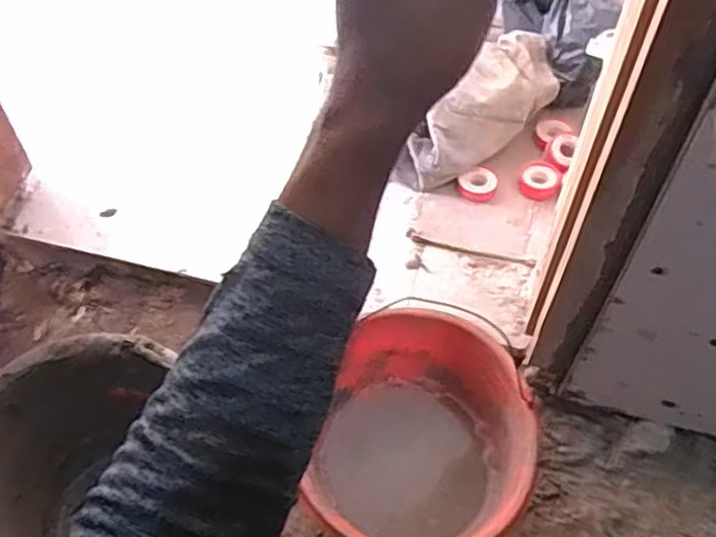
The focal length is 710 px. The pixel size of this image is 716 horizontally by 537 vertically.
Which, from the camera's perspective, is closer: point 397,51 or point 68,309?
point 397,51

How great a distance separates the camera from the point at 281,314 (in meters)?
0.308

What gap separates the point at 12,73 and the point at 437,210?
0.588 metres

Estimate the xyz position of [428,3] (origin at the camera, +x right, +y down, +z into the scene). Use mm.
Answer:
(27, -100, 269)

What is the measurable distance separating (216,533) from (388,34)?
0.221 meters

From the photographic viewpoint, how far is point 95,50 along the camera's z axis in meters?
1.057

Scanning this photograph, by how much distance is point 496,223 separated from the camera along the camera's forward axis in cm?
96.3

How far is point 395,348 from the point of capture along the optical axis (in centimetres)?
78.1

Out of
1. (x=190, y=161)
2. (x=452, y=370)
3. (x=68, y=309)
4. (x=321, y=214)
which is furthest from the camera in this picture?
(x=190, y=161)

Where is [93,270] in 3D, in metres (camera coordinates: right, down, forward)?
(-0.361, 0.002, 0.974)

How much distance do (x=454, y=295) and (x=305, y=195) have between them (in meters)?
0.633

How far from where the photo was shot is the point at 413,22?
273mm

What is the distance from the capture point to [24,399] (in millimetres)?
678

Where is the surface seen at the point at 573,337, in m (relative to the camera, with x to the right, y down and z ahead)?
(0.222, 0.072, 0.735)

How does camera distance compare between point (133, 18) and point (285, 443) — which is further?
point (133, 18)

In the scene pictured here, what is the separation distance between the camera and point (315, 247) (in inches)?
11.97

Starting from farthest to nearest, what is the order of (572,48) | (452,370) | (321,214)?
(572,48) > (452,370) > (321,214)

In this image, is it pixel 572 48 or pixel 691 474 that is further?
pixel 572 48

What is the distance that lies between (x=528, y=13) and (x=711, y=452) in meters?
0.703

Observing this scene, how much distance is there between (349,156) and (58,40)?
0.859m

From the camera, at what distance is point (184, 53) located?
1.196 meters

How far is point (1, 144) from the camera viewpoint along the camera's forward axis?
925mm

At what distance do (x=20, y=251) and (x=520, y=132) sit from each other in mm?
726
